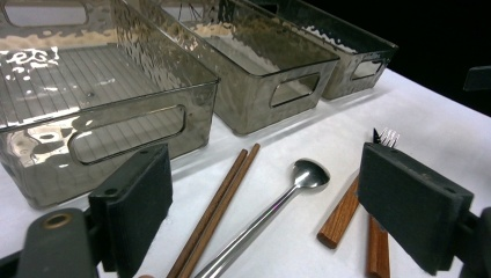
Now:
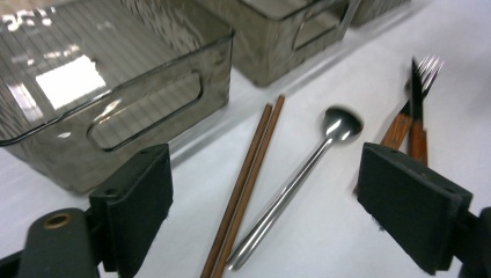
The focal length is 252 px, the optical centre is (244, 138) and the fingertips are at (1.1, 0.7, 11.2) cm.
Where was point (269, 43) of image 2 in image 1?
[249, 96]
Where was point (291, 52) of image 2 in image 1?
[268, 108]
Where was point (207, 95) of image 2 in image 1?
[188, 132]
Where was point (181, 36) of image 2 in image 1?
[174, 84]
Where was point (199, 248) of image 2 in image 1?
[154, 275]
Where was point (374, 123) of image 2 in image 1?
[340, 178]
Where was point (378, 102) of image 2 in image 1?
[343, 161]
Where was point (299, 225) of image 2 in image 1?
[261, 263]
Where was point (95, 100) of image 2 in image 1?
[84, 111]
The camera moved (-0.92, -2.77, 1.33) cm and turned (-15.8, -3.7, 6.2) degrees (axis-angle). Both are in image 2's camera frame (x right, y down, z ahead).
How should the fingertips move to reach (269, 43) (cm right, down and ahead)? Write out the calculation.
Match in image 1: (249, 96)
Lens distortion: small
With the camera's turn undone = (249, 96) rotated by (15.8, 3.7, -6.2) degrees = (258, 18)
Parallax in y = 18 - 43 = -25 px
Pixels from centre = 18 - 138 = -120 px
Depth = (focal length · move down - pixels from centre · move ahead) / parallax = (252 · (-2.77) - (-120) · 1.33) / (-25) = (-698.04 - (-159.6)) / (-25) = -538.44 / (-25) = 21.5 cm
Right of the camera = (x - centre x) · depth / focal length = (269 - 244) · 21.5 / 252 = 2.1 cm
Down from the camera = (y - centre y) · depth / focal length = (43 - 138) · 21.5 / 252 = -8.1 cm
Offset = (right, down, depth) - fingertips = (2.1, -8.1, 21.5) - (1.1, 0.7, 11.2) = (1.0, -8.8, 10.3) cm
Would closing now pinch that exact spot? no
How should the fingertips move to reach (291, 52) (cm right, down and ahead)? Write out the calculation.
Match in image 1: (268, 108)
Lens distortion: small
With the camera's turn undone = (268, 108) rotated by (15.8, 3.7, -6.2) degrees = (279, 29)
Parallax in y = 29 - 52 = -23 px
Pixels from centre = 29 - 138 = -109 px
Depth = (focal length · move down - pixels from centre · move ahead) / parallax = (252 · (-2.77) - (-109) · 1.33) / (-23) = (-698.04 - (-144.97)) / (-23) = -553.07 / (-23) = 24.0 cm
Right of the camera = (x - centre x) · depth / focal length = (291 - 244) · 24.0 / 252 = 4.5 cm
Down from the camera = (y - centre y) · depth / focal length = (52 - 138) · 24.0 / 252 = -8.2 cm
Offset = (right, down, depth) - fingertips = (4.5, -8.2, 24.0) - (1.1, 0.7, 11.2) = (3.4, -8.9, 12.8) cm
Would closing now pinch that exact spot? no
